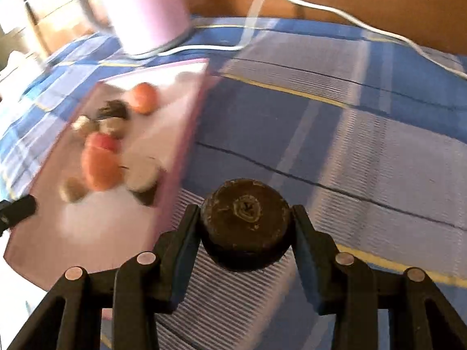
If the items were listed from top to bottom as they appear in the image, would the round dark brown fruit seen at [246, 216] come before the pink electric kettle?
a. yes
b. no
b. no
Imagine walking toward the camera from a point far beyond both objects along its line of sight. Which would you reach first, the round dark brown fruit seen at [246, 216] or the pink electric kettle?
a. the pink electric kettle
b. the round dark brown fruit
a. the pink electric kettle
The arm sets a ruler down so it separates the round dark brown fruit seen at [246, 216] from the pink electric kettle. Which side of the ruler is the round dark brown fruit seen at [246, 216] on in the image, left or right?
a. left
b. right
b. right
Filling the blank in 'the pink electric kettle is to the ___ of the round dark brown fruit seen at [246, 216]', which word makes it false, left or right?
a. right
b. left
a. right
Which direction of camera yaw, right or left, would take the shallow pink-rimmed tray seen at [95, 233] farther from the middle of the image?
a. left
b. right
b. right
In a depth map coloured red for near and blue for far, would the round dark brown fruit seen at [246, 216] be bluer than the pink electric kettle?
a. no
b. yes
a. no
